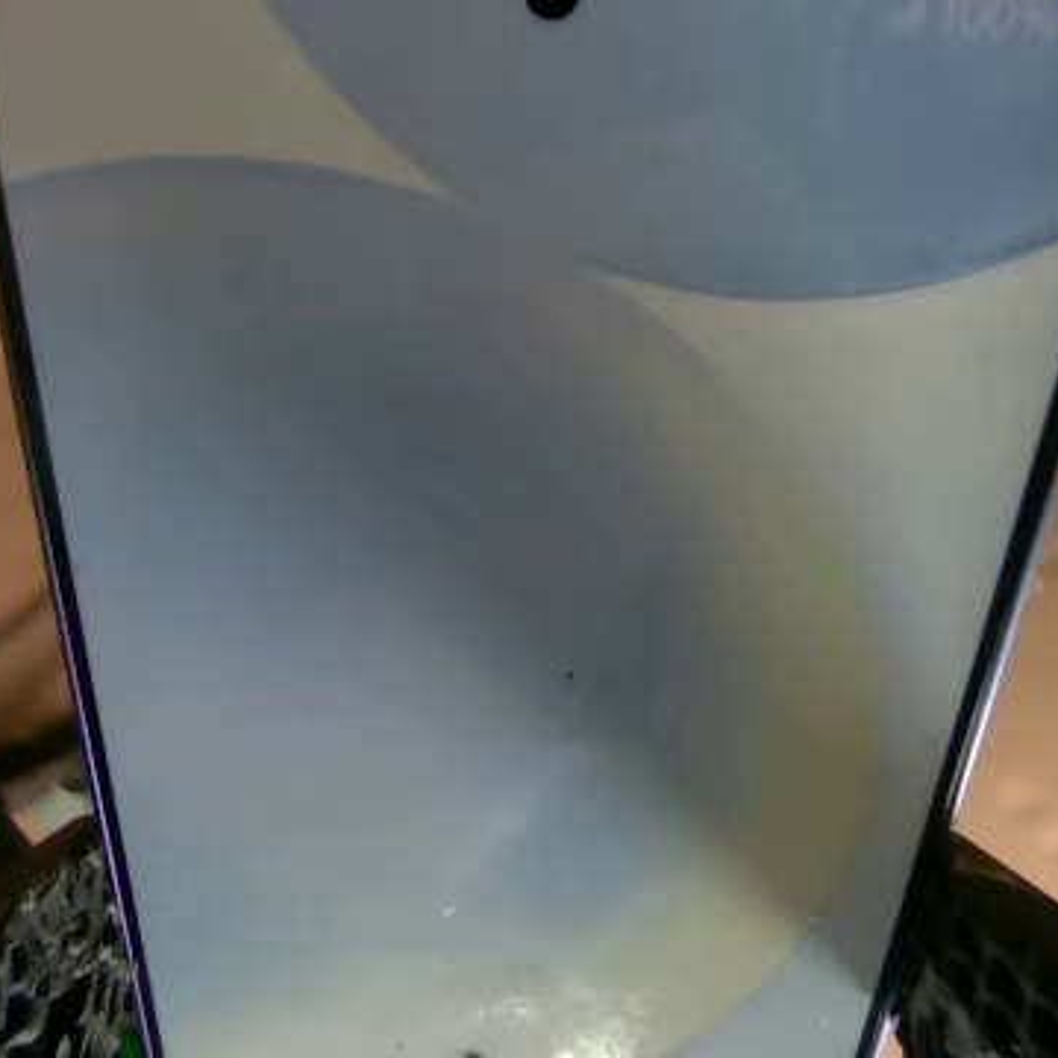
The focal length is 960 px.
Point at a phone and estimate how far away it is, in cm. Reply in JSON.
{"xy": [556, 310], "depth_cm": 6.3}
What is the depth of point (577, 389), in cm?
6.5
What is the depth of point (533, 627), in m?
0.072
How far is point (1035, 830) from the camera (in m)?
0.886
